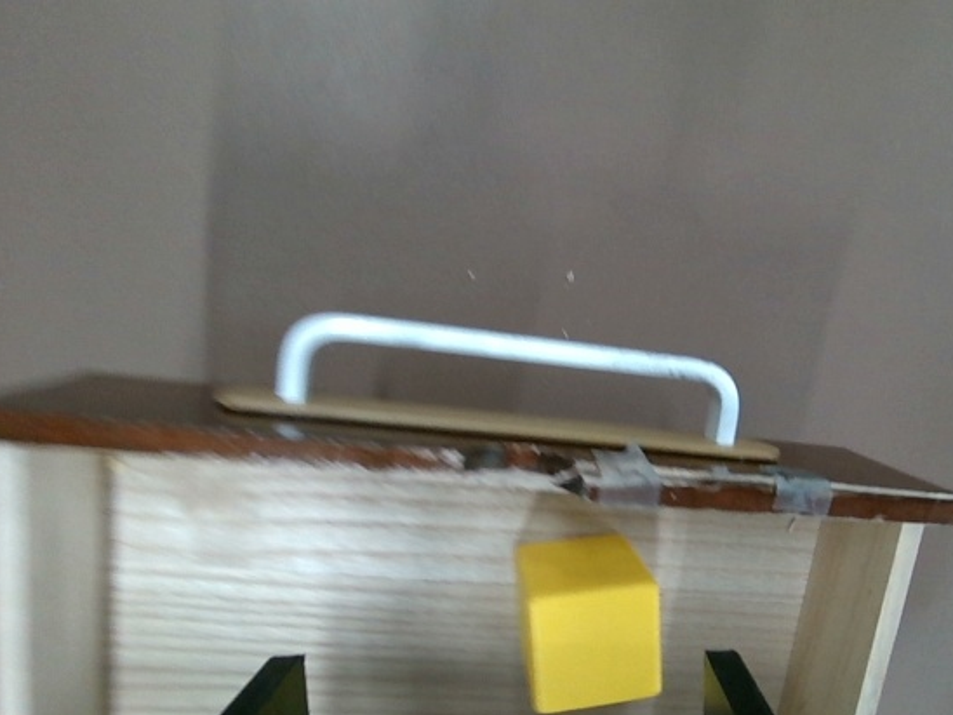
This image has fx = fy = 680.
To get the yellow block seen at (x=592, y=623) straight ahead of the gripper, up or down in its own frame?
You'd move down.

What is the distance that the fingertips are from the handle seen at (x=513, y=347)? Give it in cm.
Roughly 11.2 centimeters.

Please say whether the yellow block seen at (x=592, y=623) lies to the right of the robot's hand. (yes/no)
yes

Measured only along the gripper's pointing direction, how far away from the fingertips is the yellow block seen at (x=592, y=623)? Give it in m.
It's 0.076 meters.

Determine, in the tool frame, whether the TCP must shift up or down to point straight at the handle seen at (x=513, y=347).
Go up.

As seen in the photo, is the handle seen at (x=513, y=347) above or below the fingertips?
In the photo, the handle seen at (x=513, y=347) is above the fingertips.

